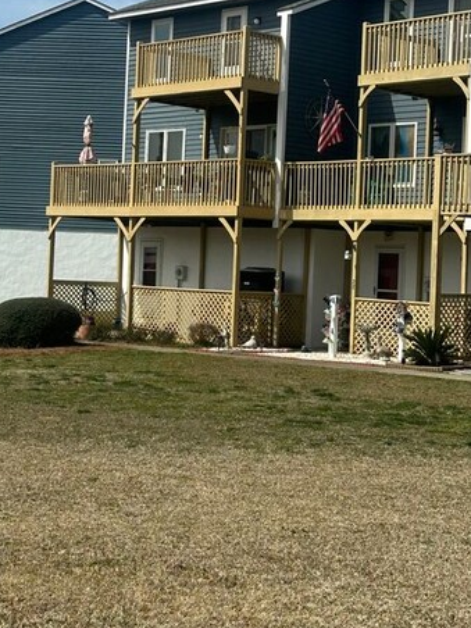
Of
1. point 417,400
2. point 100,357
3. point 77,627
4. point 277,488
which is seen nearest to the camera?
point 77,627

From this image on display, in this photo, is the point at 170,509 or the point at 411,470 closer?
the point at 170,509

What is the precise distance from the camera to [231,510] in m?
11.1

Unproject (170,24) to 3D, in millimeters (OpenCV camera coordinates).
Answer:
(-1735, -7714, 36717)

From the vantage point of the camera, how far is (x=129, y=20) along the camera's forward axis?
37972mm

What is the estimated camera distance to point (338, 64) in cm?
3307

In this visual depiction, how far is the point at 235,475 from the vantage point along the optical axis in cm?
1297

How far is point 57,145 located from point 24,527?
3348 cm

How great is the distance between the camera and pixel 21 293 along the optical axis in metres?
43.1

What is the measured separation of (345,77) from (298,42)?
186 centimetres

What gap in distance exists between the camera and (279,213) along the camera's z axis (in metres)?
31.5

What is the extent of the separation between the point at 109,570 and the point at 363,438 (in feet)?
24.8

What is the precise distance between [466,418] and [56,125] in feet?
88.2

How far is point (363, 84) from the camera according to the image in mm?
29758

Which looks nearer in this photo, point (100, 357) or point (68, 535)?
point (68, 535)

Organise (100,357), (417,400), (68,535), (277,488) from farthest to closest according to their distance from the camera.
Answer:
(100,357), (417,400), (277,488), (68,535)

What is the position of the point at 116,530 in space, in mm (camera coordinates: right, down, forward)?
(-875, 1578, 10227)

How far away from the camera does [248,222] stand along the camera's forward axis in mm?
33313

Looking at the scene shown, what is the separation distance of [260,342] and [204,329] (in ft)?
4.27

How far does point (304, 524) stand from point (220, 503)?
0.99 m

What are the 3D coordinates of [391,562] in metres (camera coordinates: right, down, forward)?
(1.05, 1.67, 9.50)

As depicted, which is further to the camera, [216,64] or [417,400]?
[216,64]

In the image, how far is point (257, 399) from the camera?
2027 centimetres
